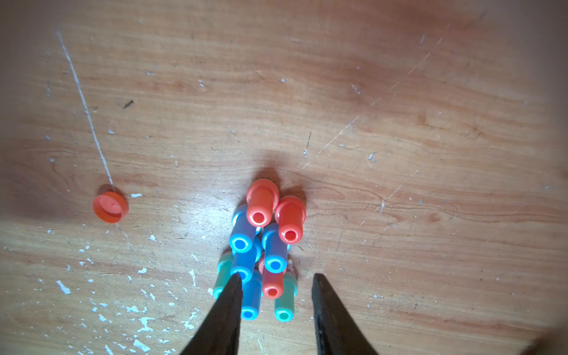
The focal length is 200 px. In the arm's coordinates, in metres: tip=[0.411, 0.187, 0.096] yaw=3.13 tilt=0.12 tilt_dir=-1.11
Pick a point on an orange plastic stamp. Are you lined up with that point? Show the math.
Orange plastic stamp: pixel (290, 210)
Where the gripper would land: (283, 220)
Error right in the image ≈ 0.006 m
Error up in the image ≈ 0.003 m
Image right, in the arm's axes = (cos(yaw), sin(yaw)) = (cos(3.13), sin(3.13)) = (-1.000, 0.012)
Image up, in the arm's axes = (-sin(yaw), cos(yaw)) = (-0.012, -1.000)
Move = error right × image right + error up × image up = 0.006 × (-1.000, 0.012) + 0.003 × (-0.012, -1.000) = (-0.006, -0.003) m
New position = tip + move = (0.411, 0.187) + (-0.006, -0.003) = (0.405, 0.184) m
Distance to move = √((-0.006)² + (-0.003)²) = 0.007 m
Lined up (within 0.02 m)? 0.007 < 0.02, so yes
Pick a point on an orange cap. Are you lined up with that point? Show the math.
Orange cap: pixel (109, 203)
Where the gripper would land: (283, 220)
Error right in the image ≈ -0.156 m
Error up in the image ≈ -0.006 m, after correcting for the viewing angle (in raw pixels, the point is above the landing spot)
Image right, in the arm's axes = (cos(yaw), sin(yaw)) = (cos(3.13), sin(3.13)) = (-1.000, 0.012)
Image up, in the arm's axes = (-sin(yaw), cos(yaw)) = (-0.012, -1.000)
Move = error right × image right + error up × image up = -0.156 × (-1.000, 0.012) + (-0.006) × (-0.012, -1.000) = (0.156, 0.004) m
New position = tip + move = (0.411, 0.187) + (0.156, 0.004) = (0.567, 0.191) m
Distance to move = √(0.156² + 0.004²) = 0.156 m
Lined up (within 0.02 m)? 0.156 ≥ 0.02, so no
